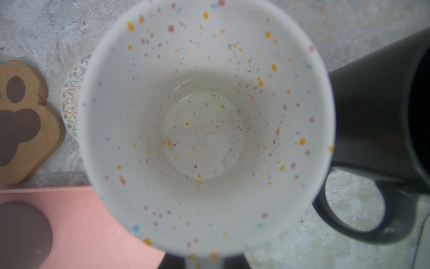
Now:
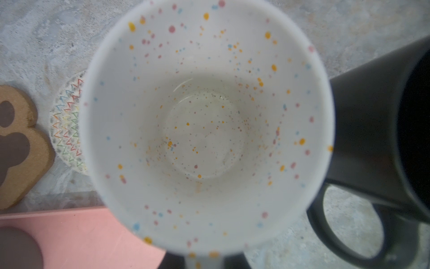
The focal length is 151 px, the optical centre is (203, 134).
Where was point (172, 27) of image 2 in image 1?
moved
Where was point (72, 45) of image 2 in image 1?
[84, 23]
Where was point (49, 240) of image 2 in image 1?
[58, 216]
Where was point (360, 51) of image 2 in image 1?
[367, 44]
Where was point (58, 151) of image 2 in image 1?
[69, 127]
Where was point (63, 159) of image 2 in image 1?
[73, 135]
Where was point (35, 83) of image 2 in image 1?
[46, 60]
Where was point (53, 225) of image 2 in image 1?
[63, 202]
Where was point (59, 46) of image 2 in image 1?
[70, 23]
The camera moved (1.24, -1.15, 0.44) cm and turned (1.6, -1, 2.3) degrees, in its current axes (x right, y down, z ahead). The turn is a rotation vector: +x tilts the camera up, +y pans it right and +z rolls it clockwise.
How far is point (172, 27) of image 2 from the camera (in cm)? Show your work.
Same point in image 1: it moved, so can't triangulate
Depth ≈ 6.0 cm
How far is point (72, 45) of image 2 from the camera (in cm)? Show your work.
Same point in image 1: (84, 23)
Lens distortion: small, but non-square pixels can throw off triangulation
Depth ≈ 16.1 cm
